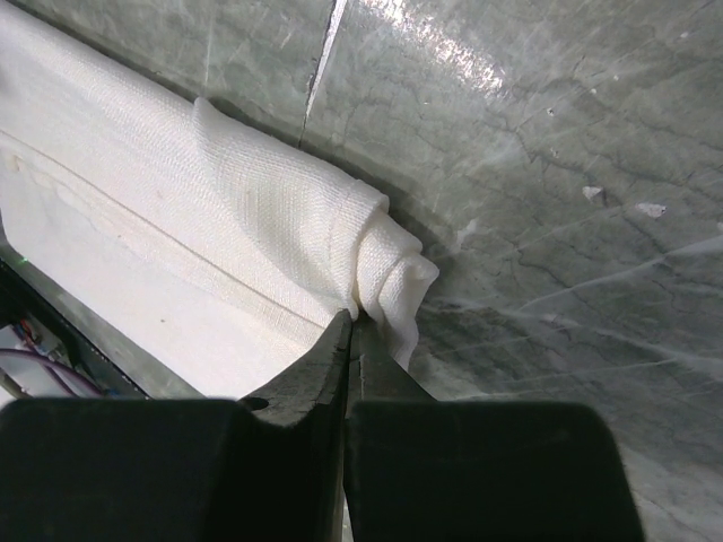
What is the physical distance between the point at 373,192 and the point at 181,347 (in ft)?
0.511

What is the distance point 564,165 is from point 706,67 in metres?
0.027

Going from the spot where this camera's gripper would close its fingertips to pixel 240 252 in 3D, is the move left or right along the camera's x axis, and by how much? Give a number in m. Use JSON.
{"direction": "left", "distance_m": 0.040}

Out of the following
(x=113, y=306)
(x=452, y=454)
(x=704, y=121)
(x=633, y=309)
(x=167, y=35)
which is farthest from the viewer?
(x=113, y=306)

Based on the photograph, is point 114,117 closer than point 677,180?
No

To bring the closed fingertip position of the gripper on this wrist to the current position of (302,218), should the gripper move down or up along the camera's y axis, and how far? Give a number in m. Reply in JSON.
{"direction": "up", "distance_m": 0.032}

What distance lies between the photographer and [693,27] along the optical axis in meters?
0.070

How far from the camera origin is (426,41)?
0.093 metres

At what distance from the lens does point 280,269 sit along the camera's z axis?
14.1 centimetres

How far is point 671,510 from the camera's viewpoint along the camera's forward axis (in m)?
0.128

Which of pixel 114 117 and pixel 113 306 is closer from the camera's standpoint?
pixel 114 117

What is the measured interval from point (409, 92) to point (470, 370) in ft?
0.283

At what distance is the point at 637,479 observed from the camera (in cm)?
12.8

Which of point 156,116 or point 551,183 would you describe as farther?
point 156,116

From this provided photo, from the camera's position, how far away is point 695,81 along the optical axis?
0.241ft

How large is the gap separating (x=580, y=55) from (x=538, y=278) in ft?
0.167

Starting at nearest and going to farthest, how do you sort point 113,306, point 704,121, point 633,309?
1. point 704,121
2. point 633,309
3. point 113,306

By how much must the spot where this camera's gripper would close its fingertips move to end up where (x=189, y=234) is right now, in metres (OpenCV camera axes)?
(-0.062, -0.031, 0.016)

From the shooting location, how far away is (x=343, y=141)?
0.119m

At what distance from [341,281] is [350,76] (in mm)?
53

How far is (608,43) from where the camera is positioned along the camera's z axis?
0.251 ft

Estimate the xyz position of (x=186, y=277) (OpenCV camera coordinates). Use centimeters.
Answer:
(-7.5, 0.4, 18.2)

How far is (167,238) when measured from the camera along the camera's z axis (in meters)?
0.174

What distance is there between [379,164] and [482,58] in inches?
1.48

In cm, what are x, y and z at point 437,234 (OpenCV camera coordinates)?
(1.8, -0.9, 11.9)

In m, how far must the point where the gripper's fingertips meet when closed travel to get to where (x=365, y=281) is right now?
0.035

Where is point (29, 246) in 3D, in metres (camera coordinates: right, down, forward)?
(-0.203, -0.013, 0.262)
